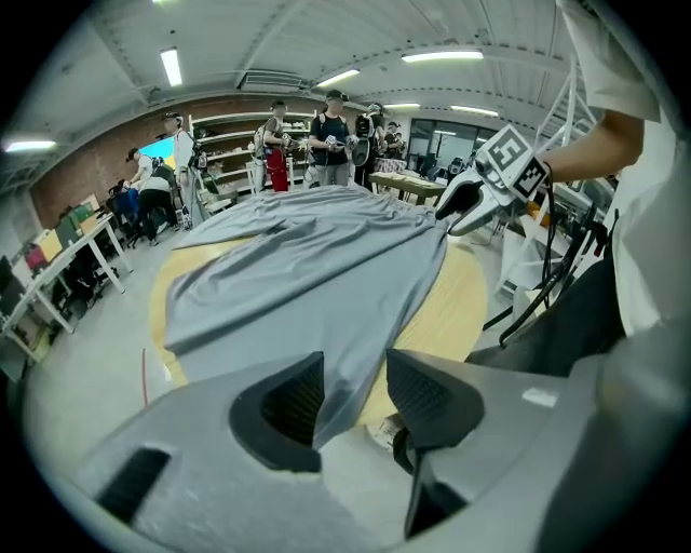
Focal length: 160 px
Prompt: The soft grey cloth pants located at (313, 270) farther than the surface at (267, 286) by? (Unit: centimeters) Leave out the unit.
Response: 2.6

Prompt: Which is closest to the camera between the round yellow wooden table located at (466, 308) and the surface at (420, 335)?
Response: surface at (420, 335)

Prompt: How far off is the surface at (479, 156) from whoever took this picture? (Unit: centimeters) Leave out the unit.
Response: 18.7

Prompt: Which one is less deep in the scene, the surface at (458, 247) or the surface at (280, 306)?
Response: surface at (280, 306)

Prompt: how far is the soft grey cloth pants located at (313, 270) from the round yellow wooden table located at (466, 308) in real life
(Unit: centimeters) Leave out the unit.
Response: 18.7

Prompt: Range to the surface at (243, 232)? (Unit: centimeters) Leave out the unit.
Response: 25.1

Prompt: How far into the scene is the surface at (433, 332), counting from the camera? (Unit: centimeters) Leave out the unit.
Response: 14.3

